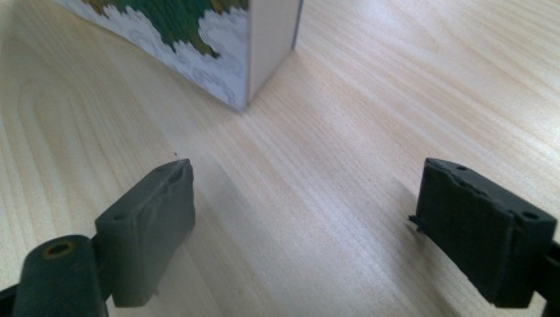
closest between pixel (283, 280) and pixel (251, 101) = pixel (283, 280)
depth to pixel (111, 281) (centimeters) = 6.2
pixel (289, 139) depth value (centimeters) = 12.0
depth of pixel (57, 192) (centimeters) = 10.9
